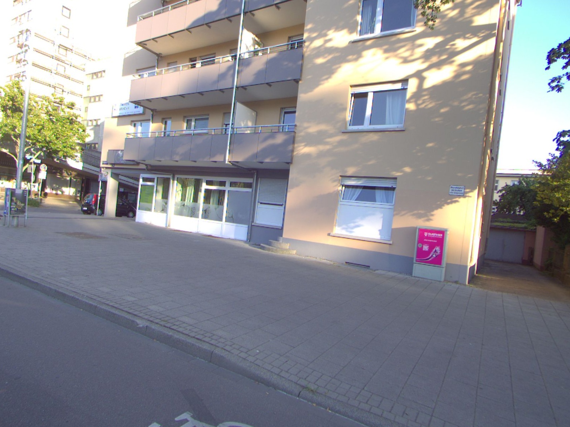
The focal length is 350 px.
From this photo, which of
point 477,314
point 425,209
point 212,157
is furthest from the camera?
point 212,157

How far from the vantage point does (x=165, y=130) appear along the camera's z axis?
1818 cm

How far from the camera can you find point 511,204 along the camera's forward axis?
34389mm

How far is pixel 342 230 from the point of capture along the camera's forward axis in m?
11.3

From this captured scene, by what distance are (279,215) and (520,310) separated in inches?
341

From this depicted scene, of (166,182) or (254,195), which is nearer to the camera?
(254,195)

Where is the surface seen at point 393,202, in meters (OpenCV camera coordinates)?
(3.16, -0.31, 10.52)

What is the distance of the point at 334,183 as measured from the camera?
37.2 feet

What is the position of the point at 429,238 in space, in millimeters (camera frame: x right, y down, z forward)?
(3782, 651, 9495)

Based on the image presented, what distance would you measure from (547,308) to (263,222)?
9.49 metres

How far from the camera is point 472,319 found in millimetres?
6170

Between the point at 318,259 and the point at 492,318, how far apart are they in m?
5.60

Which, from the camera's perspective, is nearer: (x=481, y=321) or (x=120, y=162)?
(x=481, y=321)

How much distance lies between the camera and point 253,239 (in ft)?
47.7

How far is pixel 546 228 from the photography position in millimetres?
19436

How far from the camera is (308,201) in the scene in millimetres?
11801

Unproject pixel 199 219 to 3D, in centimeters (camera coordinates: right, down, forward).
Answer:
(-405, 28, 1646)

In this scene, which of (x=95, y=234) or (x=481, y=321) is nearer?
(x=481, y=321)

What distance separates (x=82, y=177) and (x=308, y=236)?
143ft

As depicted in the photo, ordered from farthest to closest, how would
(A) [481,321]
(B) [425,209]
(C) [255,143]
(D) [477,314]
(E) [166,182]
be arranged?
(E) [166,182] → (C) [255,143] → (B) [425,209] → (D) [477,314] → (A) [481,321]

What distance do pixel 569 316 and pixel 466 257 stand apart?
2.61m

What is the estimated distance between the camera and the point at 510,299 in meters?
8.11

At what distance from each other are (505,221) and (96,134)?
173ft
